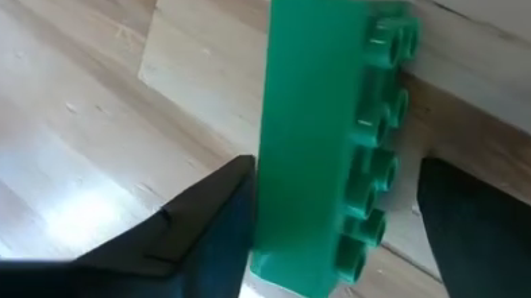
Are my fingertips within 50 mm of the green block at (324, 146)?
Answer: yes
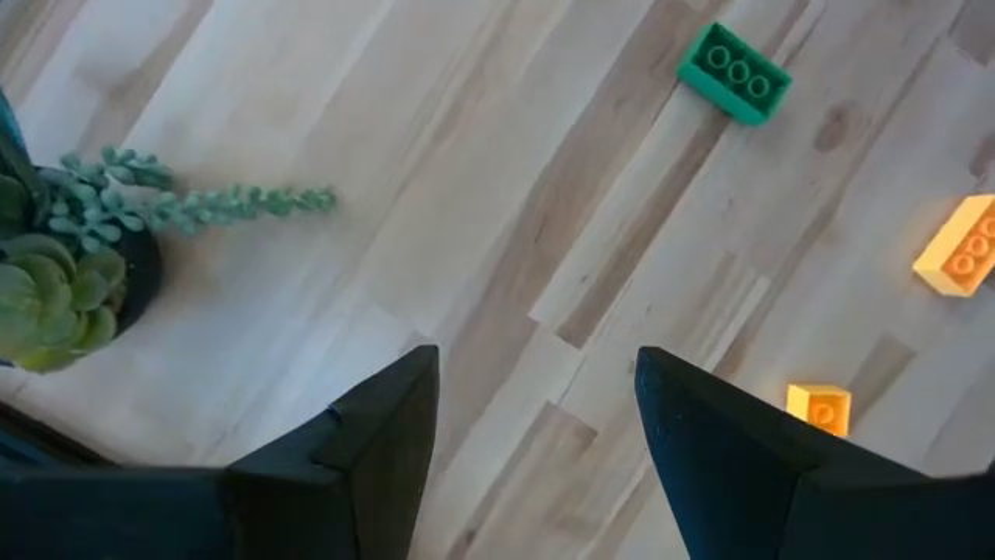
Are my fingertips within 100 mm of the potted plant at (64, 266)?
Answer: no
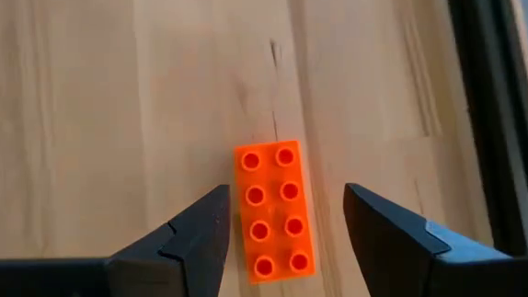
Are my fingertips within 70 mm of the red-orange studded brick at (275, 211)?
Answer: yes
